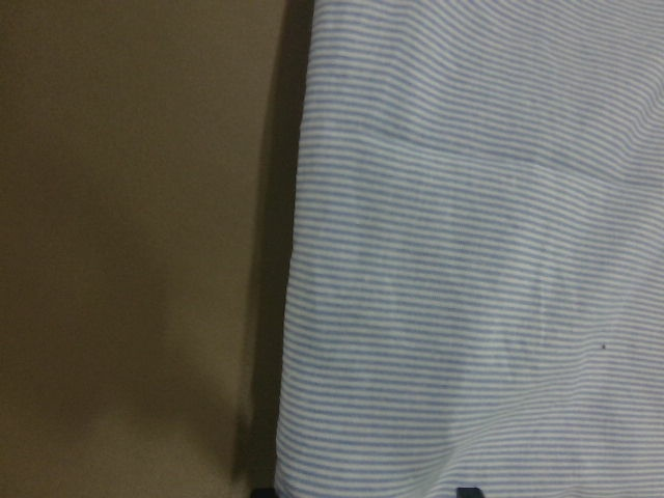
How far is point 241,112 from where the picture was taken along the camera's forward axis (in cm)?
14.8

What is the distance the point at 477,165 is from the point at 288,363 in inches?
3.51

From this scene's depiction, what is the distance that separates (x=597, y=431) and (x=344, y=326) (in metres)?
0.119

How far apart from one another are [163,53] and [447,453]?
0.499 feet

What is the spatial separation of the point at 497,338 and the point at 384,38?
0.102 meters

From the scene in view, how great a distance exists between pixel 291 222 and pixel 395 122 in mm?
45

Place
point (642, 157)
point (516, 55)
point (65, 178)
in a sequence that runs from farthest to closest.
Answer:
point (642, 157) > point (516, 55) > point (65, 178)

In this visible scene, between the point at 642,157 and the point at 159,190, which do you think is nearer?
the point at 159,190

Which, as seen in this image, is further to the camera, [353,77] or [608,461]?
[608,461]

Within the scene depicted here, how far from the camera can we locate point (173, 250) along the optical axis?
0.145m

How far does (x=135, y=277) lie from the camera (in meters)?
0.142

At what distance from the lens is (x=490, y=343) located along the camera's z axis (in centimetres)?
16.0

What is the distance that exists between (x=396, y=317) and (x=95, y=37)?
118 millimetres

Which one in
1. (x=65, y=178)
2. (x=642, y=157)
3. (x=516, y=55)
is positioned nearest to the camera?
(x=65, y=178)

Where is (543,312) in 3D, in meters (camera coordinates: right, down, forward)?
(0.074, 0.021, 0.170)

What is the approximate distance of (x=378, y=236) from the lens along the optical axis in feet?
0.485

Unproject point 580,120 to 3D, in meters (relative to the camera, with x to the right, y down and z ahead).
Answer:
(0.091, -0.048, 0.177)

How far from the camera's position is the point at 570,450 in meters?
0.183

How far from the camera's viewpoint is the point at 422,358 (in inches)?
5.97

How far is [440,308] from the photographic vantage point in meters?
0.154

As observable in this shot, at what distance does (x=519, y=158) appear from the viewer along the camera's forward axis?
0.168 metres

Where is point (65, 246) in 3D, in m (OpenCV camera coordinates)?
(-0.075, -0.002, 0.136)

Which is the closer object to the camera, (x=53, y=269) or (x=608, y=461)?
(x=53, y=269)
